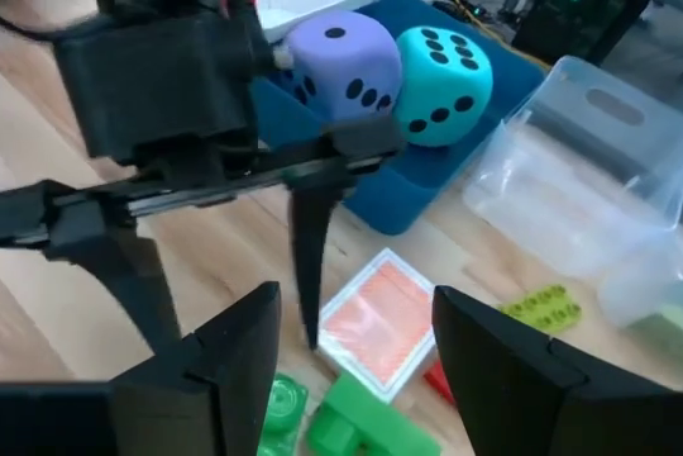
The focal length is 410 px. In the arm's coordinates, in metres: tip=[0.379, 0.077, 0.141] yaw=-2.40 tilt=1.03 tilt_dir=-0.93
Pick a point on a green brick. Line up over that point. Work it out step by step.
Green brick: pixel (357, 423)
Where the gripper would land: (297, 418)
Error right in the image: about 0.030 m
Error up in the image: about -0.001 m
Image right, in the arm's axes = (cos(yaw), sin(yaw)) = (cos(-2.40), sin(-2.40)) = (-0.737, -0.675)
Image up, in the arm's axes = (-sin(yaw), cos(yaw)) = (0.675, -0.737)
Move = error right * image right + error up * image up = 0.030 * (-0.737, -0.675) + (-0.001) * (0.675, -0.737) = (-0.023, -0.020) m
Target = tip + move = (0.379, 0.077) + (-0.023, -0.020) = (0.356, 0.057) m
Length of the move = sqrt((-0.023)^2 + (-0.020)^2) = 0.030 m
Lined up to begin with (within 0.02 m)? 0.030 >= 0.02, so no
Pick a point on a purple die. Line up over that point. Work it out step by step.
Purple die: pixel (345, 77)
Where the gripper would land: (297, 418)
Error right in the image: about 0.020 m
Error up in the image: about 0.230 m
Image right, in the arm's axes = (cos(yaw), sin(yaw)) = (cos(-2.40), sin(-2.40)) = (-0.737, -0.675)
Image up, in the arm's axes = (-sin(yaw), cos(yaw)) = (0.675, -0.737)
Move = error right * image right + error up * image up = 0.020 * (-0.737, -0.675) + 0.230 * (0.675, -0.737) = (0.141, -0.183) m
Target = tip + move = (0.379, 0.077) + (0.141, -0.183) = (0.520, -0.106) m
Length of the move = sqrt(0.141^2 + (-0.183)^2) = 0.231 m
Lined up to begin with (within 0.02 m)? 0.231 >= 0.02, so no
